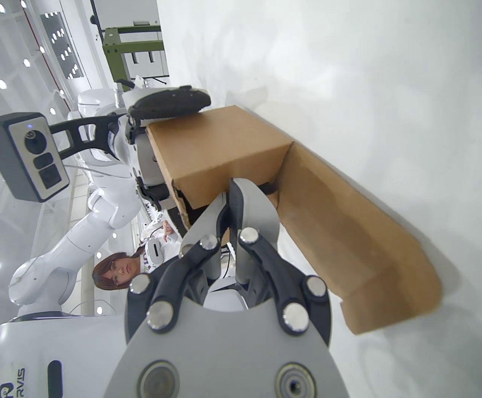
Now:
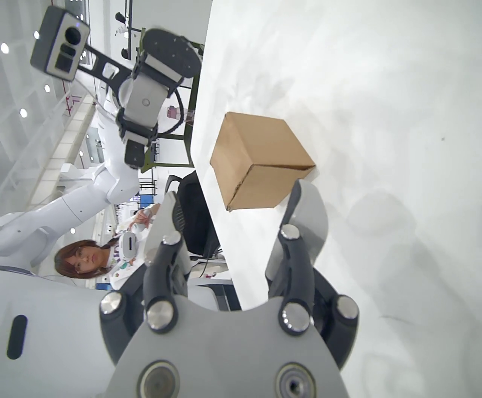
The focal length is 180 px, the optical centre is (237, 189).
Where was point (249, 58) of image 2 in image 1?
[195, 36]
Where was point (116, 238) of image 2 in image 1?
[143, 246]
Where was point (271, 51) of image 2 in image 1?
[212, 19]
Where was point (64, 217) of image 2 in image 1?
[75, 255]
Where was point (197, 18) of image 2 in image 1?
out of view
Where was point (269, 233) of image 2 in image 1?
hidden
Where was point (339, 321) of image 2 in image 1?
on the gripper
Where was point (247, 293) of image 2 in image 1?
hidden
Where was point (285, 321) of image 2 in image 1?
on the gripper
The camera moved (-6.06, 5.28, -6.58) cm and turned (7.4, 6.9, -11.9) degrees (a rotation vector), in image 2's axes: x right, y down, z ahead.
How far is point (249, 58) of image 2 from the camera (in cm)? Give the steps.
Same point in image 1: (195, 36)
Lens distortion: too large to triangulate
Depth by eye ≈ 29.5 cm
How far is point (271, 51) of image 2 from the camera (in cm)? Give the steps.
Same point in image 1: (212, 19)
Lens distortion: too large to triangulate
Depth by eye ≈ 24.5 cm
